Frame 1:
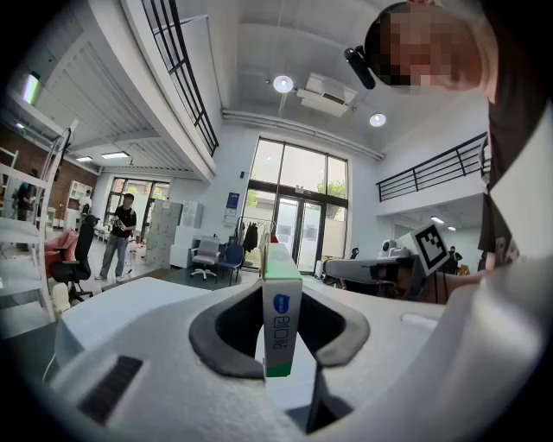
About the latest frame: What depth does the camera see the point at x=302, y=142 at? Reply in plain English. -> I'd say 4.19 m.
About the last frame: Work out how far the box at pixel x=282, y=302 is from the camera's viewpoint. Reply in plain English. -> I'd estimate 0.09 m.
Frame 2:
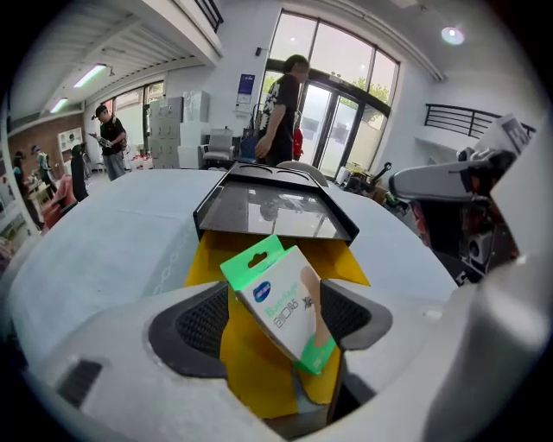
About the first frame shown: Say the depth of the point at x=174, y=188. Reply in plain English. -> That's 3.28 m.
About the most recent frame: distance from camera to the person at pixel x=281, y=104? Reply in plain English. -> It's 0.72 m away.
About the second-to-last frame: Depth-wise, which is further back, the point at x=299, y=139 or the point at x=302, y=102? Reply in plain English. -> Looks like the point at x=299, y=139.
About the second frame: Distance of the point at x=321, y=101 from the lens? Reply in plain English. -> The camera is 2.45 m from the point at x=321, y=101.
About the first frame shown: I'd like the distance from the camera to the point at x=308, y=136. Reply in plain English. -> I'd say 4.15 m.
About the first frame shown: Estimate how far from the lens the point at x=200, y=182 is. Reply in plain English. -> Roughly 3.44 m.
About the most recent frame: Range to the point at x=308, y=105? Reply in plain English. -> It's about 2.52 m away.
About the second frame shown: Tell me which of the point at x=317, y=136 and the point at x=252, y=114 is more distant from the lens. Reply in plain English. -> The point at x=317, y=136 is the farther one.
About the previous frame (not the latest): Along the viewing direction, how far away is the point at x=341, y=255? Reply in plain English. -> About 4.04 m.
